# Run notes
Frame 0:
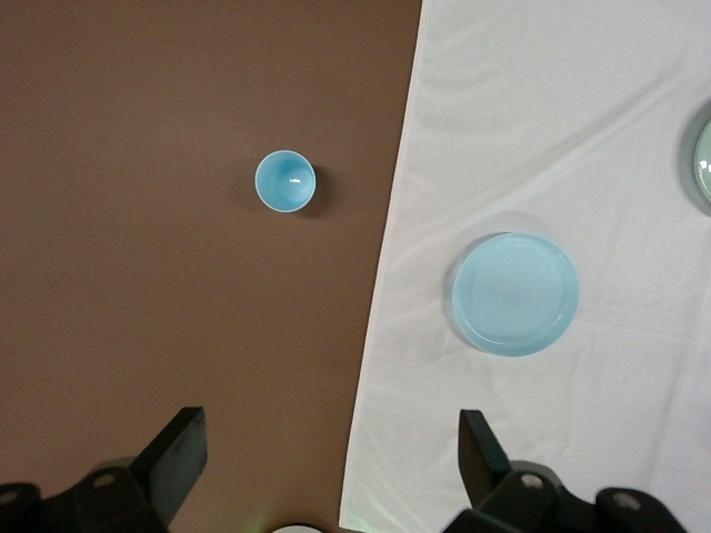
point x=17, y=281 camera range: 25 in
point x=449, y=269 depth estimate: 25 in
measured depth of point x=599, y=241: 25 in
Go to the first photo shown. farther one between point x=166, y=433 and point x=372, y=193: point x=372, y=193
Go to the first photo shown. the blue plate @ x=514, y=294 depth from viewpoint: 25 in
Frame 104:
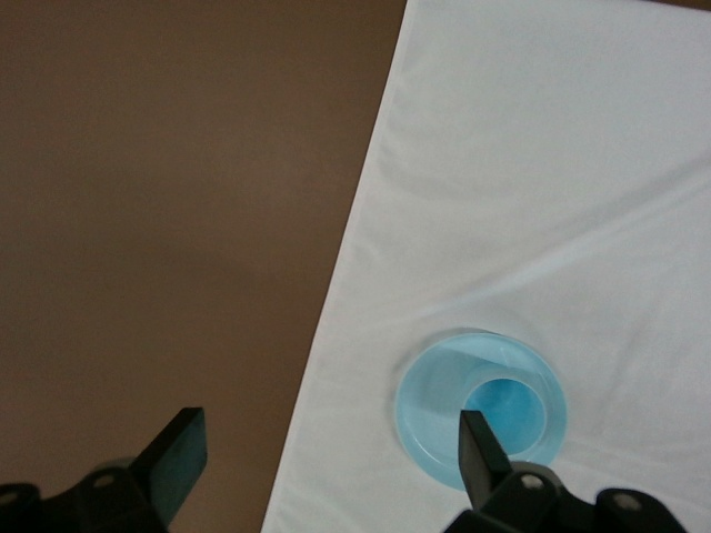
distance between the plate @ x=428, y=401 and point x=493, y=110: 13 in
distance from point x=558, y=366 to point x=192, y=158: 19 in
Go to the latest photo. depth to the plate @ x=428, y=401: 19 in
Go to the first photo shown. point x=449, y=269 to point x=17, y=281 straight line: 25 in
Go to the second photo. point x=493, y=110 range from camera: 18 in
